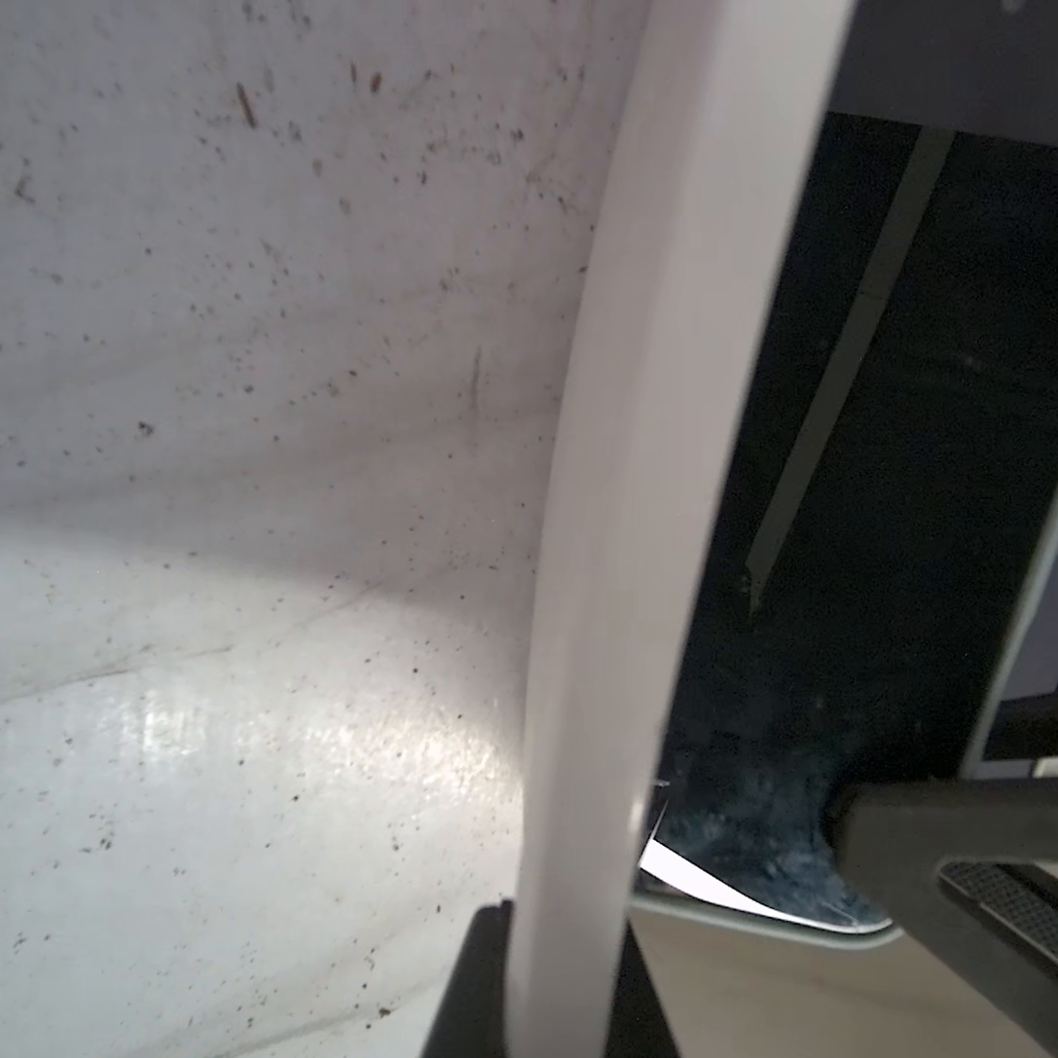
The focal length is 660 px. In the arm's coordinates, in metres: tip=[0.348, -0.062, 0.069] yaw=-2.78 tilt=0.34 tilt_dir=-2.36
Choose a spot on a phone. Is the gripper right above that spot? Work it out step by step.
Phone: pixel (988, 206)
Spot straight below the gripper: (484, 739)
Gap right in the picture ≈ 0.071 m
Gap up in the picture ≈ 0.094 m
Picture right, in the arm's axes = (cos(yaw), sin(yaw)) = (cos(-2.78), sin(-2.78)) = (-0.935, -0.354)
Picture up, in the arm's axes = (-sin(yaw), cos(yaw)) = (0.354, -0.935)
Move = gap right × picture right + gap up × picture up = 0.071 × (-0.935, -0.354) + 0.094 × (0.354, -0.935) = (-0.033, -0.113) m
Goal = tip + move = (0.348, -0.062) + (-0.033, -0.113) = (0.315, -0.175) m
Length of the move = √((-0.033)² + (-0.113)²) = 0.118 m
Lined up (within 0.02 m)? 0.118 ≥ 0.02, so no
